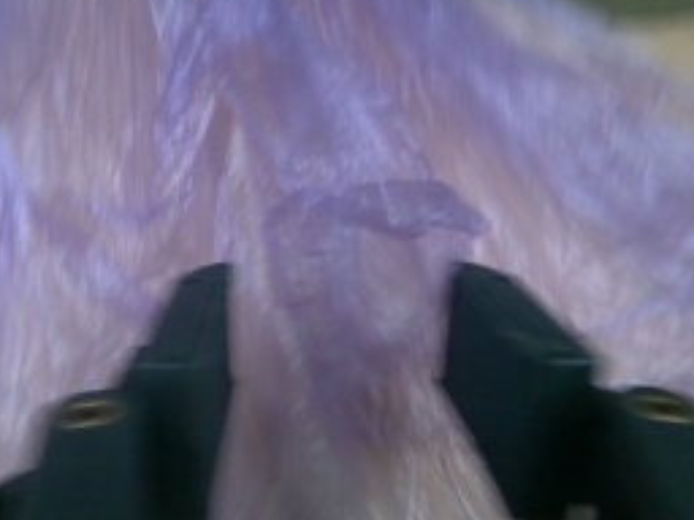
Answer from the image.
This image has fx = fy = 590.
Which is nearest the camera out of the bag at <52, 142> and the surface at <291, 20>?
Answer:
the bag at <52, 142>
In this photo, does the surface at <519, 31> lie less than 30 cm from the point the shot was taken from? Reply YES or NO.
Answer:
YES
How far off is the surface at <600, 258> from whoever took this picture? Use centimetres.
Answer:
14.5 cm
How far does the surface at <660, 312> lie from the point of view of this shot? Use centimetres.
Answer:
14.2 cm
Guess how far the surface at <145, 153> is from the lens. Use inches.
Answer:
5.1 in
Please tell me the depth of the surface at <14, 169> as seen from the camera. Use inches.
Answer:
5.2 in
